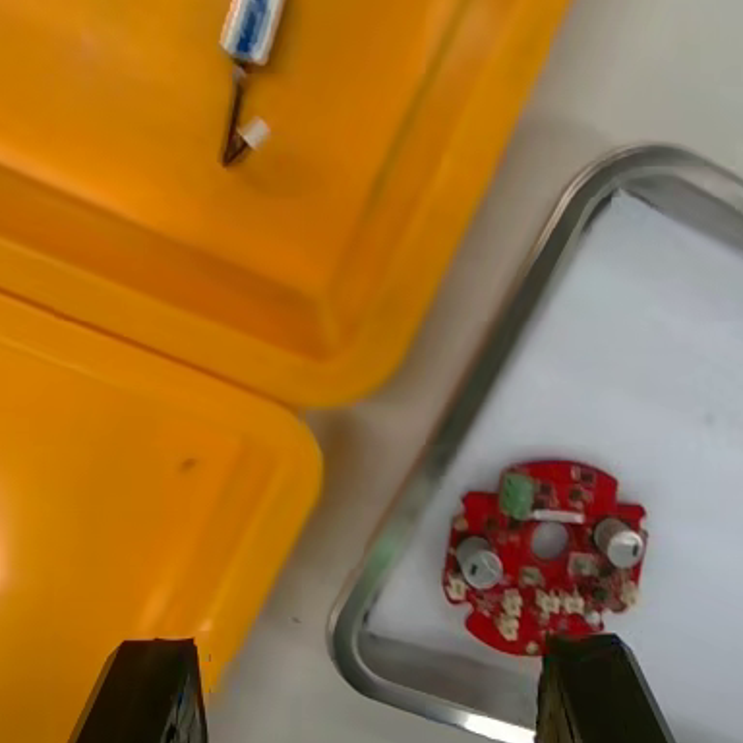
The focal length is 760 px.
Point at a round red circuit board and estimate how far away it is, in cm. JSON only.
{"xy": [544, 581], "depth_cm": 33.6}
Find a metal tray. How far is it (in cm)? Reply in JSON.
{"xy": [476, 364], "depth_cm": 28.9}
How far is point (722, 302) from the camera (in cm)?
32.4
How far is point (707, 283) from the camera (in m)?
0.32
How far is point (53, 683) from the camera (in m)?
0.34
